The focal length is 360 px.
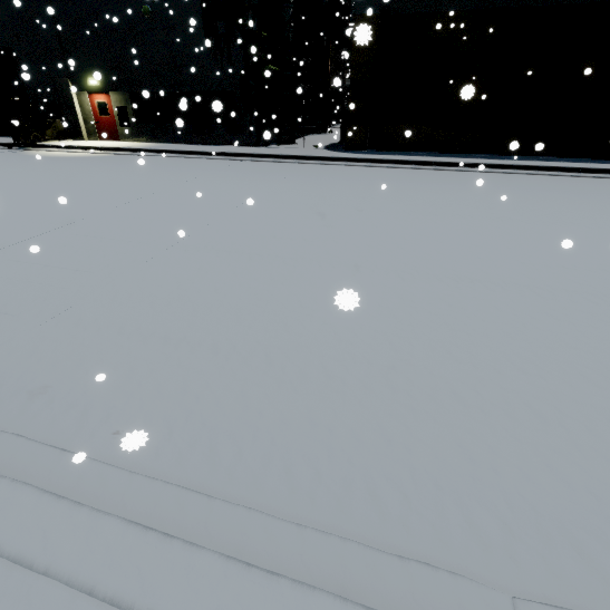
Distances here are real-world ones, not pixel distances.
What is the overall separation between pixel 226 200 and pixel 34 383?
7.44 metres

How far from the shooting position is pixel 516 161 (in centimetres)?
1458

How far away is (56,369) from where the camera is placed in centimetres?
359

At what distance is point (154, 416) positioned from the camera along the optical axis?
3.10 meters

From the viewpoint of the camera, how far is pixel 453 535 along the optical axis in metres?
2.33

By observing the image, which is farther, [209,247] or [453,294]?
[209,247]

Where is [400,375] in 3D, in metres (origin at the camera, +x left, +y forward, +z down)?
(-0.97, 3.69, 0.72)

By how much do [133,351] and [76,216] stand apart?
20.5 ft

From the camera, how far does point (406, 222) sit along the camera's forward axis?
27.1 feet

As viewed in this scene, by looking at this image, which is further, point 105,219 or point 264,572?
point 105,219

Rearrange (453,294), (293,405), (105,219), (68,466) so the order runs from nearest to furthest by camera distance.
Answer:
(68,466)
(293,405)
(453,294)
(105,219)

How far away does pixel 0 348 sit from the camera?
387 centimetres

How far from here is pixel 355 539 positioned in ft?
7.49

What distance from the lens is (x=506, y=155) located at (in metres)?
15.9

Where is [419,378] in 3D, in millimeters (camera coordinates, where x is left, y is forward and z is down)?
(-1155, 3659, 751)

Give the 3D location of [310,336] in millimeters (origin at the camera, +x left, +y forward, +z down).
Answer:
(-55, 4253, 377)

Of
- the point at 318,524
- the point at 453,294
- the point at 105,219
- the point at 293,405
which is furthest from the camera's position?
the point at 105,219

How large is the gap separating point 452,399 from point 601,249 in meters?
5.80

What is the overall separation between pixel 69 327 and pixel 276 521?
358 cm

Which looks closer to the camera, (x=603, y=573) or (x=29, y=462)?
(x=603, y=573)

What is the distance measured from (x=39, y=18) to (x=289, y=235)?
69.6 ft

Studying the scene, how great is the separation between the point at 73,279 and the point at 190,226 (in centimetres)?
290

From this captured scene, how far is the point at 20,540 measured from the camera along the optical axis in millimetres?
1907
